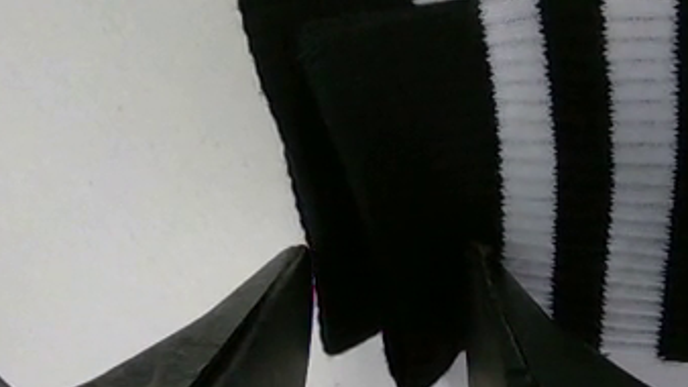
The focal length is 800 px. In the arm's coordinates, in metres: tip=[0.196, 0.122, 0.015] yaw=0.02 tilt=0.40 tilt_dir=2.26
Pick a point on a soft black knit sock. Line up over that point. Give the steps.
Soft black knit sock: at (393, 170)
Spot straight below the gripper: (384, 266)
Offset right in the picture ≈ 0.002 m
Offset up in the picture ≈ 0.022 m
Picture right, in the arm's axes = (cos(yaw), sin(yaw)) = (cos(0.02), sin(0.02)) = (1.000, 0.020)
Picture up, in the arm's axes = (-sin(yaw), cos(yaw)) = (-0.020, 1.000)
Move = offset right * picture right + offset up * picture up = 0.002 * (1.000, 0.020) + 0.022 * (-0.020, 1.000) = (0.002, 0.022) m
Target = tip + move = (0.196, 0.122) + (0.002, 0.022) = (0.198, 0.144) m
Length of the move = sqrt(0.002^2 + 0.022^2) = 0.022 m
Lined up already (within 0.02 m)? 0.022 >= 0.02, so no
